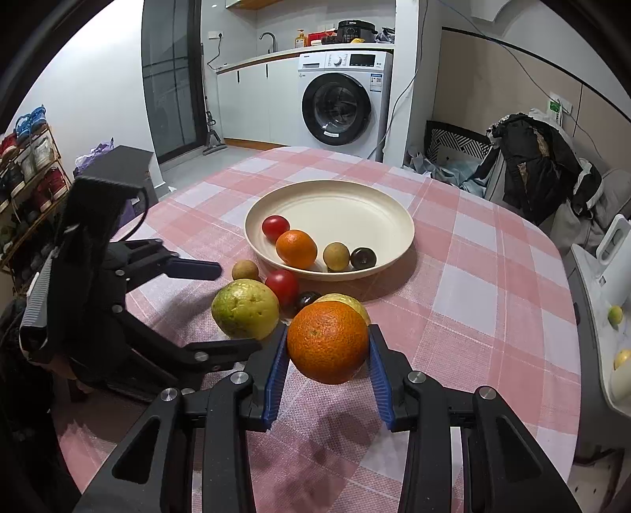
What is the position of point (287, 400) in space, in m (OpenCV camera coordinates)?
(-0.028, 0.093, 0.156)

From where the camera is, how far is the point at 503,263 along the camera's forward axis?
0.269m

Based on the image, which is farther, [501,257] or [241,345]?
[501,257]

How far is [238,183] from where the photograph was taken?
40.8 centimetres

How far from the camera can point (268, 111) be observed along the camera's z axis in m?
1.697

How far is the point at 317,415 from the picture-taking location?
0.487 ft

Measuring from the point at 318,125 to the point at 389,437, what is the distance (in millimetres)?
1657

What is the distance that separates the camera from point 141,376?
88 millimetres

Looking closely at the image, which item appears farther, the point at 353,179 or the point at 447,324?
the point at 353,179

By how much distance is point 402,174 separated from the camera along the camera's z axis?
1.499 ft

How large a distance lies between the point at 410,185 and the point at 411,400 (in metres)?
0.428

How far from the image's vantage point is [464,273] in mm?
253

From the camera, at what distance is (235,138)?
2.105 metres

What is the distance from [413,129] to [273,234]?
1.414m

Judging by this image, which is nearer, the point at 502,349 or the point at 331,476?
the point at 331,476

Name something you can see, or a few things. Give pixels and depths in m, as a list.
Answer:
- red tomato (275,227): 0.267 m
- desk (473,316): 0.210 m
- tan round fruit (336,257): 0.232 m
- dark plum (363,258): 0.232 m
- orange (296,249): 0.223 m
- cream plate (398,221): 0.298 m

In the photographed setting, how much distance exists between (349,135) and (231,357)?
149.8cm

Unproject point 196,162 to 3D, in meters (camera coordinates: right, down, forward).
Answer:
(-1.256, -1.059, 1.917)
